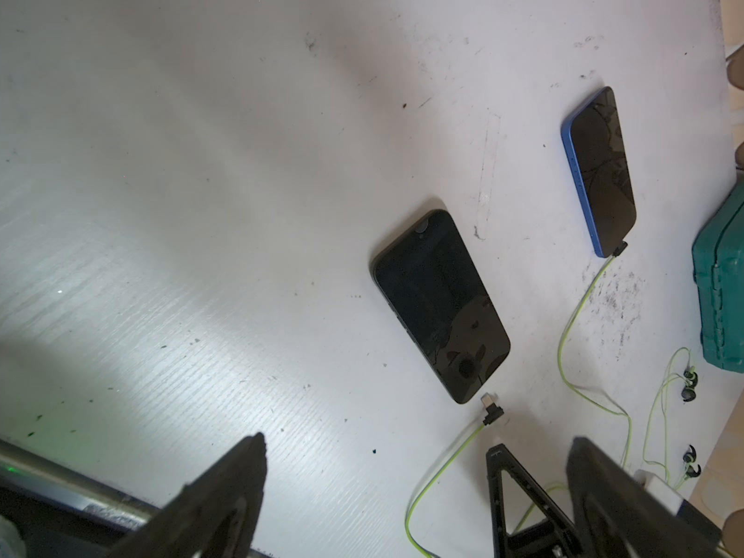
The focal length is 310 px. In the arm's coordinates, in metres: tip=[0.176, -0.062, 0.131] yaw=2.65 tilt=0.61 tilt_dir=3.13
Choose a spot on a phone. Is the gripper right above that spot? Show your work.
Phone: pixel (425, 275)
Where the gripper would land: (314, 328)
Error right in the picture ≈ 0.078 m
Error up in the picture ≈ 0.025 m
Picture right, in the arm's axes = (cos(yaw), sin(yaw)) = (cos(2.65), sin(2.65)) = (-0.882, 0.472)
Picture up, in the arm's axes = (-sin(yaw), cos(yaw)) = (-0.472, -0.882)
Move = error right × picture right + error up × picture up = 0.078 × (-0.882, 0.472) + 0.025 × (-0.472, -0.882) = (-0.081, 0.015) m
New position = tip + move = (0.176, -0.062) + (-0.081, 0.015) = (0.095, -0.047) m
Length of the move = √((-0.081)² + 0.015²) = 0.082 m
Lined up (within 0.02 m)? 0.082 ≥ 0.02, so no
